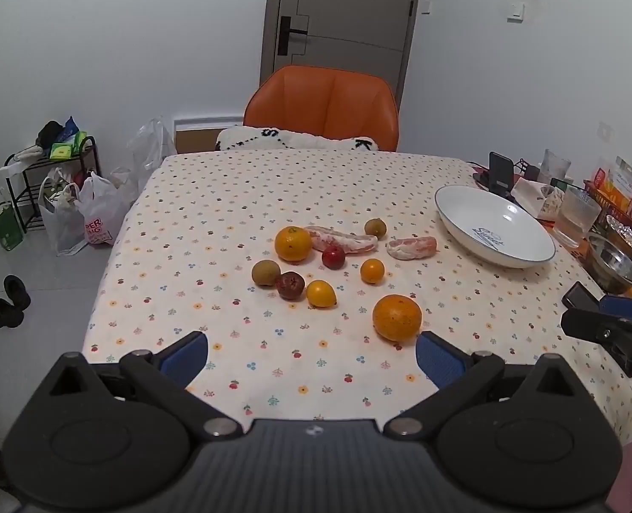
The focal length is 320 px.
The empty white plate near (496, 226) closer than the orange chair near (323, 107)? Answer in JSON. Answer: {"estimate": true}
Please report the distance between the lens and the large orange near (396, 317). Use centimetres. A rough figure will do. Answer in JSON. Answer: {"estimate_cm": 25}
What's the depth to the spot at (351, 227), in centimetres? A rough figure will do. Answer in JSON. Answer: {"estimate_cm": 41}
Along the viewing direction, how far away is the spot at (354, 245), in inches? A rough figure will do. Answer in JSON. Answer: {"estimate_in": 14}
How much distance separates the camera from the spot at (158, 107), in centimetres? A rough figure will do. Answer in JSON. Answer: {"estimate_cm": 148}
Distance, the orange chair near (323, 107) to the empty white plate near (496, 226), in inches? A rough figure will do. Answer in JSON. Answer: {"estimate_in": 27}
